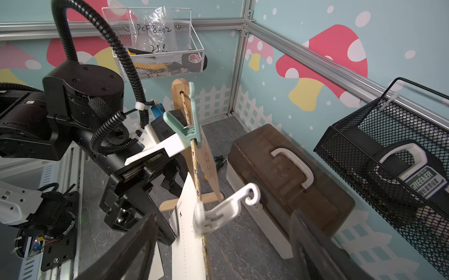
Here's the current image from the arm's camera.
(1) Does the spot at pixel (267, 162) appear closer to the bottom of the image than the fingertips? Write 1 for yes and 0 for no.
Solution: 0.
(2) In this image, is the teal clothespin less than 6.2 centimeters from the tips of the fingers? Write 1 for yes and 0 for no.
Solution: 0
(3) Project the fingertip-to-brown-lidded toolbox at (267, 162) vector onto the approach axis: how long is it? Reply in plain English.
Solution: Depth-wise, along the approach, the brown-lidded toolbox lies in front of the fingers by 30.4 centimeters.
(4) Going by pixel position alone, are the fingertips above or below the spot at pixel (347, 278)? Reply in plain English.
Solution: The fingertips appear above the spot at pixel (347, 278) in the camera image.
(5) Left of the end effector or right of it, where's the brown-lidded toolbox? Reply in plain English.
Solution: To center on the brown-lidded toolbox, the arm must translate right.
